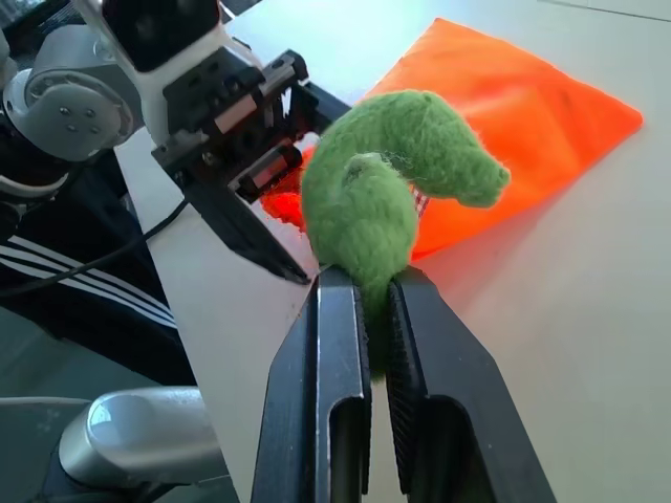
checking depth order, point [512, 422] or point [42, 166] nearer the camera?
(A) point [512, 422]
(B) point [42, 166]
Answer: A
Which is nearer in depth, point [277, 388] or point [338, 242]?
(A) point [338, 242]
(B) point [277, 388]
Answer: B
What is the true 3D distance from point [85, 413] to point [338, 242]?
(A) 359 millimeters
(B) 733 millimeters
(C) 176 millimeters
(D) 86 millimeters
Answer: A
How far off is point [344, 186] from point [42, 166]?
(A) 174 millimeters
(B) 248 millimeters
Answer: B
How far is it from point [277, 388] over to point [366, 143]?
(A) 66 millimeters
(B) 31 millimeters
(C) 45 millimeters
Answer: A
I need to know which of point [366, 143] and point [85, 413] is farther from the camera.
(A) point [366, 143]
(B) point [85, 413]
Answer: B
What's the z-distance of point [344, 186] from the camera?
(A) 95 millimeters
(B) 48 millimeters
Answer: A
